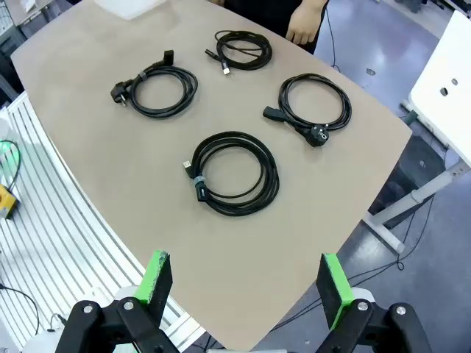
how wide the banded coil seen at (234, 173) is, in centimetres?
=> 14.9 centimetres
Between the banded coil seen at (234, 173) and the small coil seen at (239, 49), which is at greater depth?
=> the small coil
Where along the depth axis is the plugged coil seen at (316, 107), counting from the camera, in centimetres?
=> 53.5 centimetres
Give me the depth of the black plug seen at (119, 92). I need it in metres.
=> 0.514 metres
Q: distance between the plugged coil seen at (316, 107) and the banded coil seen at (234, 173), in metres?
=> 0.233 metres
